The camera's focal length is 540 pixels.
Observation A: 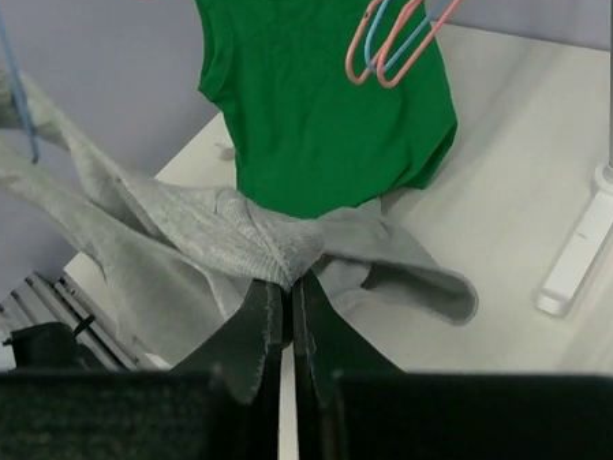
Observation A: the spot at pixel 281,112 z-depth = 70 cm.
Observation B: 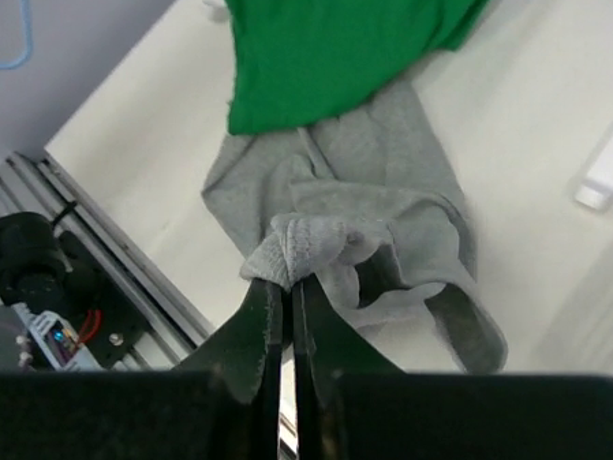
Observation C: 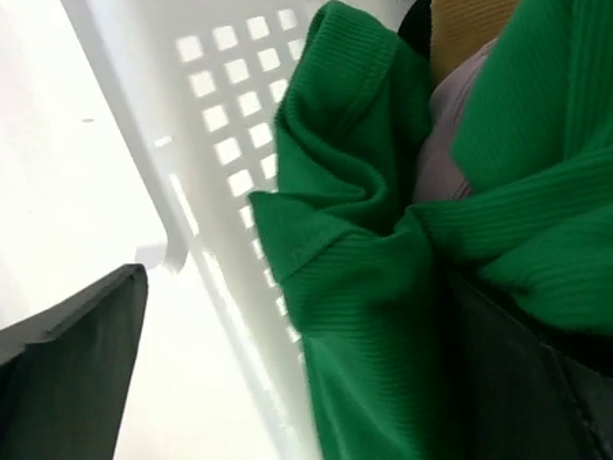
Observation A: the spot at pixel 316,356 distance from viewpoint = 8 cm.
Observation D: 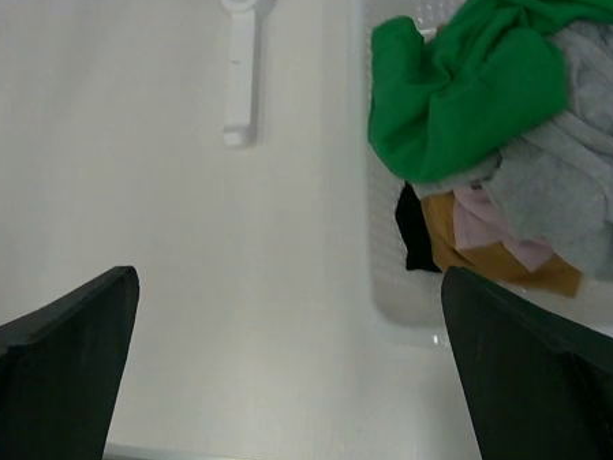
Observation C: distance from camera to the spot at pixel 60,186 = 35 cm.
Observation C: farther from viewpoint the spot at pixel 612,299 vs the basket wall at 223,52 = The basket wall at 223,52.
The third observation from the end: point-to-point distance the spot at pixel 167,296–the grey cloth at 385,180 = 27 cm.
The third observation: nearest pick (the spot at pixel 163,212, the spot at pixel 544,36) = The spot at pixel 544,36.
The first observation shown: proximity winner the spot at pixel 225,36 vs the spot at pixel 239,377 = The spot at pixel 239,377.
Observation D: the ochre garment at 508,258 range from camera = 41 cm.
